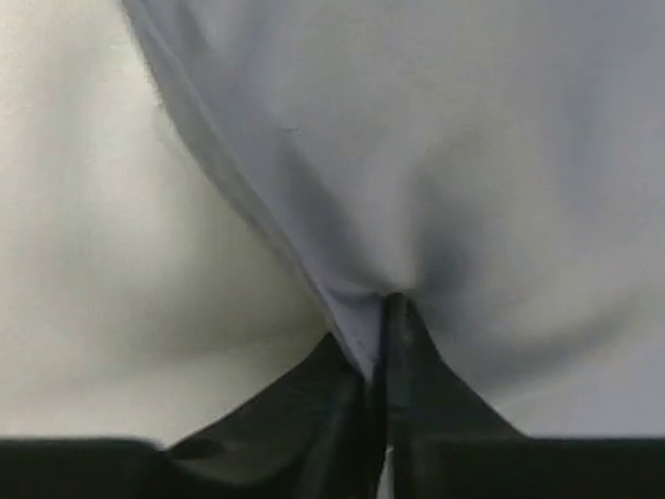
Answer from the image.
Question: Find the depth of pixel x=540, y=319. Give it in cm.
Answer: 16 cm, roughly.

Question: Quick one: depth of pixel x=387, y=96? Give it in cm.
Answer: Maybe 13 cm.

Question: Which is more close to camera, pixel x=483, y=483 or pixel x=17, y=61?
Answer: Should be pixel x=483, y=483.

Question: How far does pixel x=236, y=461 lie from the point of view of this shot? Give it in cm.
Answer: It's 7 cm away.

